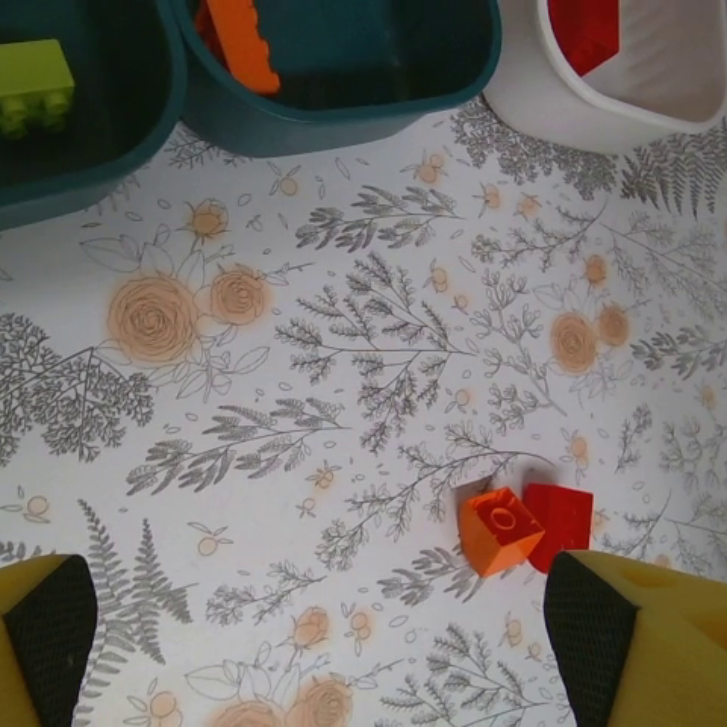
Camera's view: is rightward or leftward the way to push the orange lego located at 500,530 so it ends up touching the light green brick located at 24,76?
leftward
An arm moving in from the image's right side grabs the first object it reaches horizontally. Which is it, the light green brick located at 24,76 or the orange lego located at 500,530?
the orange lego
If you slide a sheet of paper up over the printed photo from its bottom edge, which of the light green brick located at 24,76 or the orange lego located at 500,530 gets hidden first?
the orange lego
